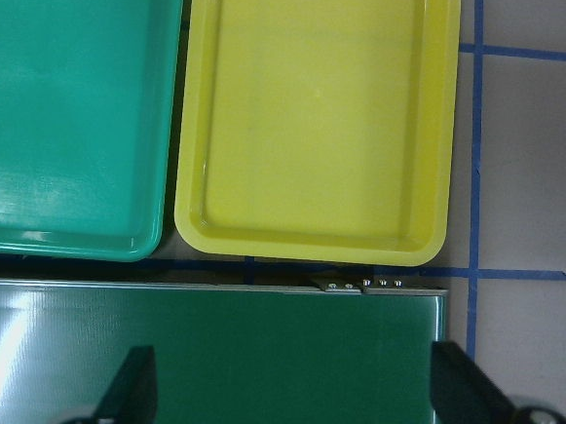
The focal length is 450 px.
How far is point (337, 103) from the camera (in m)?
0.462
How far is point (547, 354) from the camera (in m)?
0.481
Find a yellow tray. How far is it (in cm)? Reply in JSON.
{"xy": [318, 103], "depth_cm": 46.0}
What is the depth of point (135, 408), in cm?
12.2
